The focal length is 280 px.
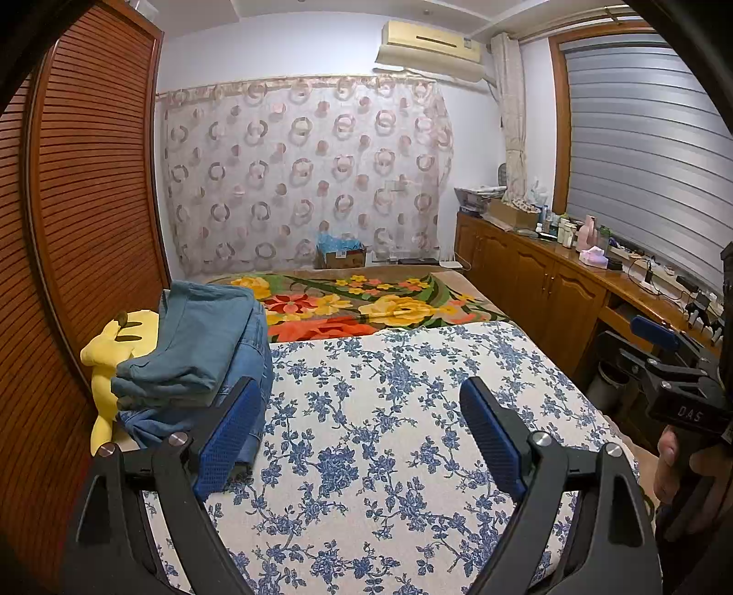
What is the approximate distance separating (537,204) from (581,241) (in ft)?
1.768

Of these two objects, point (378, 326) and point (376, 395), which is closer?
point (376, 395)

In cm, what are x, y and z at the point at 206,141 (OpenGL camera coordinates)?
(-112.5, 122.2, -159.6)

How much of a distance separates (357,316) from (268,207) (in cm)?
133.4

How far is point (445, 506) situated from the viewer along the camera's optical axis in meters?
0.234

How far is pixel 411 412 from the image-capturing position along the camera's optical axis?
0.358 metres

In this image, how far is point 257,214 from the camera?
1925 mm

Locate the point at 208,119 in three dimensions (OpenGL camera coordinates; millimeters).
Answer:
(-1112, 1384, -1521)

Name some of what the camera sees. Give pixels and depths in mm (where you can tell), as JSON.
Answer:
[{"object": "wooden cabinet", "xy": [550, 284], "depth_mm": 1342}, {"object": "cardboard box", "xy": [341, 256], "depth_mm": 1961}, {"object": "yellow plush toy", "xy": [110, 348]}, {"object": "bright flowered blanket", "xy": [367, 307], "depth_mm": 1133}, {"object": "blue-flowered white cloth", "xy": [390, 435], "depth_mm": 324}, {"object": "slatted wardrobe", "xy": [92, 206]}]

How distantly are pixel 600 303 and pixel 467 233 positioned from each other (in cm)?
128.4

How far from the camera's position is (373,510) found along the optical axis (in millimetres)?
235

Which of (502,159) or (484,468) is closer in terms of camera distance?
(484,468)

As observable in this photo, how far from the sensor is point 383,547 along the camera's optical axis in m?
0.196

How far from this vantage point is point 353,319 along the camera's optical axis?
1028 mm

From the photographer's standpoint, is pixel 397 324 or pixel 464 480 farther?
pixel 397 324

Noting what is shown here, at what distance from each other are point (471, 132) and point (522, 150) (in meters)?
0.463

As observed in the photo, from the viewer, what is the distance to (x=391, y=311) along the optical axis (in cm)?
111.8

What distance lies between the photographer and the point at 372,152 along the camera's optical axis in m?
1.885
